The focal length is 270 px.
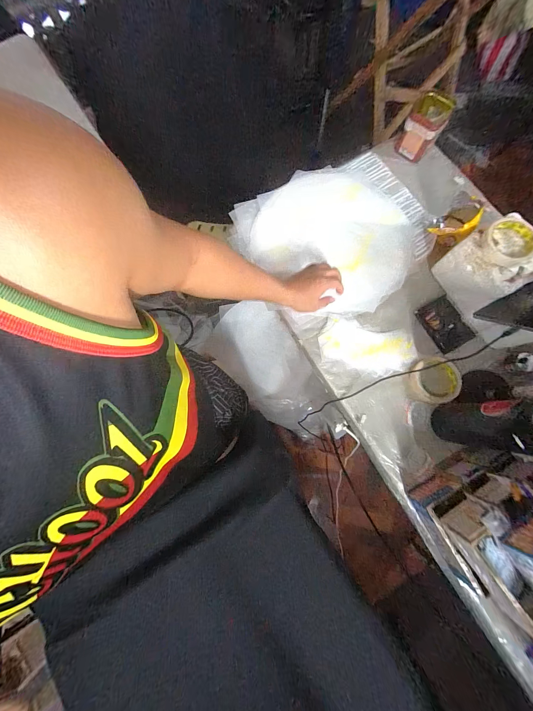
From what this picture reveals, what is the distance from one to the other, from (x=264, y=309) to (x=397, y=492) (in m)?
0.651

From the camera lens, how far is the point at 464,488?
0.459 meters

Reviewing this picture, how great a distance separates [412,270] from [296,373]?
455mm

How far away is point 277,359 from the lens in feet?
3.084

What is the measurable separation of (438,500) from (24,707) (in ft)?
2.021

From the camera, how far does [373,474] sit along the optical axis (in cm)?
117.1

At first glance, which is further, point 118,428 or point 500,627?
point 500,627

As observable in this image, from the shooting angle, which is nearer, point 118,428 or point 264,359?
point 118,428

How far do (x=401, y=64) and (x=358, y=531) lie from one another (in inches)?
104.14

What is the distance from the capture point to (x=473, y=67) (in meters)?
1.767

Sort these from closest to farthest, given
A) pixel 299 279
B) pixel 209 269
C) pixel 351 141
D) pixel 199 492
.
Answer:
pixel 209 269, pixel 199 492, pixel 299 279, pixel 351 141

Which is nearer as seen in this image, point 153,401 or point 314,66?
point 153,401

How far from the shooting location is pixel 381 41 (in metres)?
1.179

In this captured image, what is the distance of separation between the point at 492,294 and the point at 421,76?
2037 mm

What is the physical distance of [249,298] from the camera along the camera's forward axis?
1.542ft

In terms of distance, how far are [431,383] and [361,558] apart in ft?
3.366

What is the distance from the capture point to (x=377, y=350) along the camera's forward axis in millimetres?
594

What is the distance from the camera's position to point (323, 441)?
127.7 cm

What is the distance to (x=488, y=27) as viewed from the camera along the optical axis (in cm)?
158.5

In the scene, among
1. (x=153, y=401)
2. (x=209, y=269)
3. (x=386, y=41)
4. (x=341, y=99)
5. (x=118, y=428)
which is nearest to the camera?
(x=118, y=428)

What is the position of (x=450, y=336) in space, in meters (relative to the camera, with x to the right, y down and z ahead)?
(0.410, -0.043, 0.594)

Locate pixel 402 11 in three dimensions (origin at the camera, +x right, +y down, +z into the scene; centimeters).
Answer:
(53.6, -135.4, 105.4)

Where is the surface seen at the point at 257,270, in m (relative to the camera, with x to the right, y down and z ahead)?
(-0.016, -0.142, 0.444)
